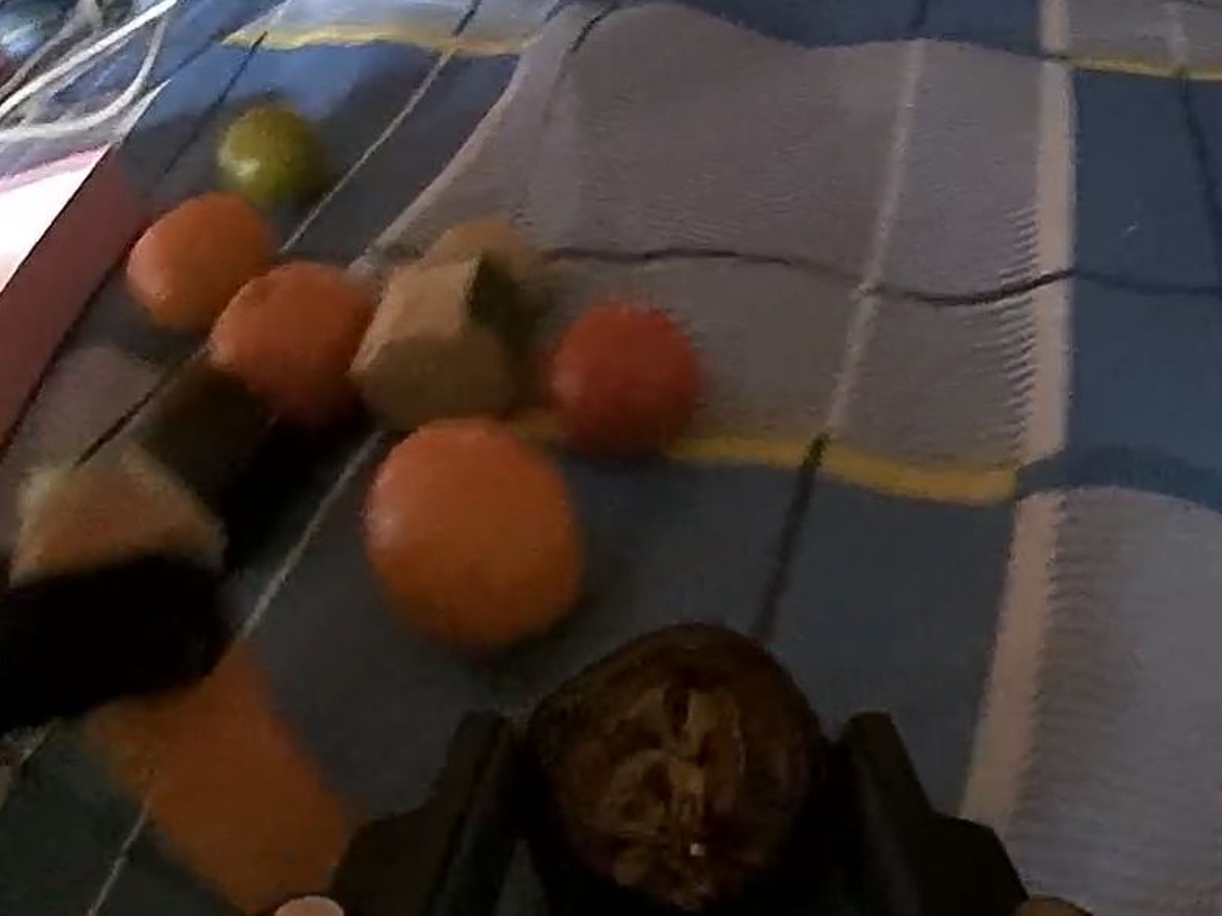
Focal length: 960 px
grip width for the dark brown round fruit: 0.033 m
